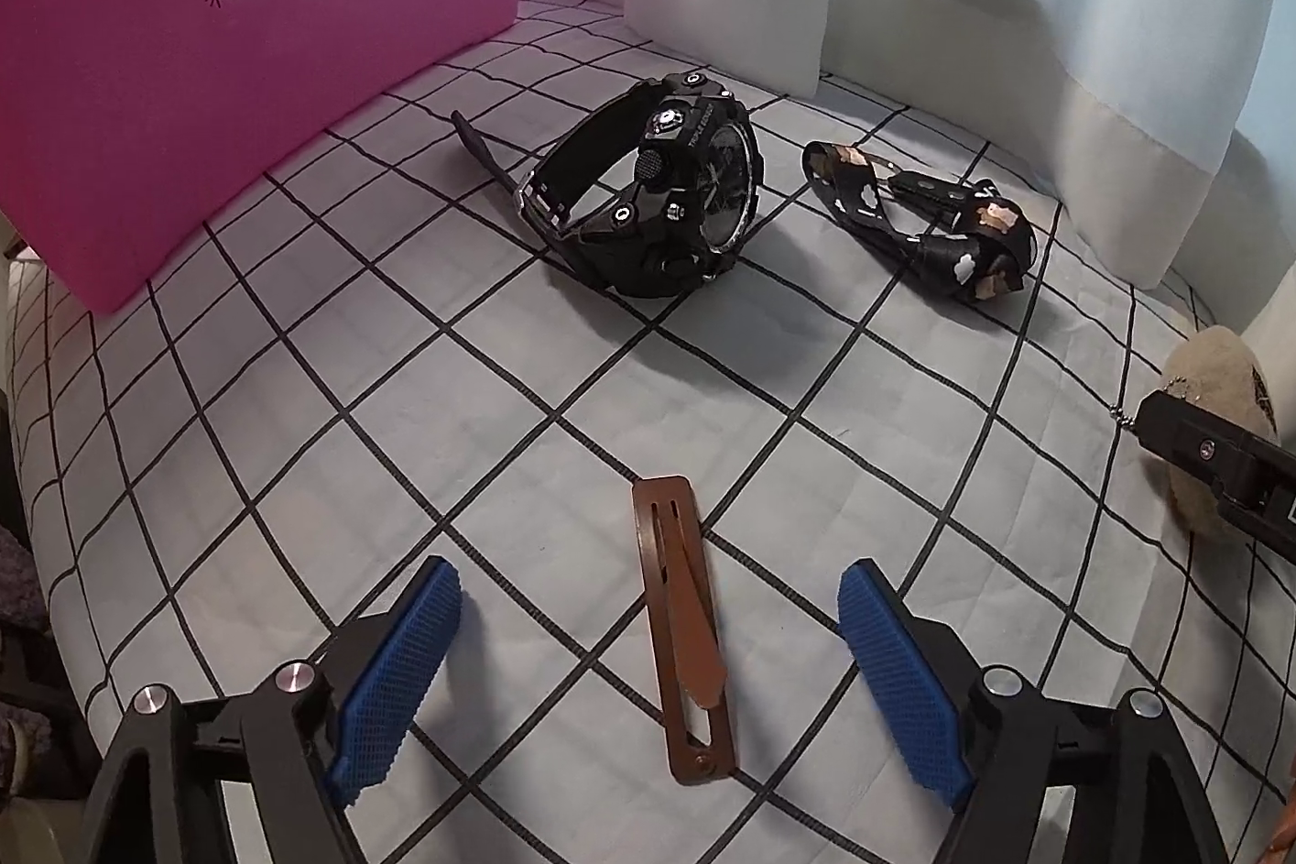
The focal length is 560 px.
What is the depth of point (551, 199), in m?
0.163
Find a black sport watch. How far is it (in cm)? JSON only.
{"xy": [651, 188], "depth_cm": 12.8}
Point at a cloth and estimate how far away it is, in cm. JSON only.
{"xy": [375, 371], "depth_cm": 14.9}
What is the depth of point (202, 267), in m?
0.177
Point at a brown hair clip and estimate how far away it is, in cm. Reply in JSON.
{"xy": [683, 631], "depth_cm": 11.1}
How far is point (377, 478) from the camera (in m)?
0.132
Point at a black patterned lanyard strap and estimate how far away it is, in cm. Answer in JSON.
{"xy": [926, 220], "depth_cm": 18.6}
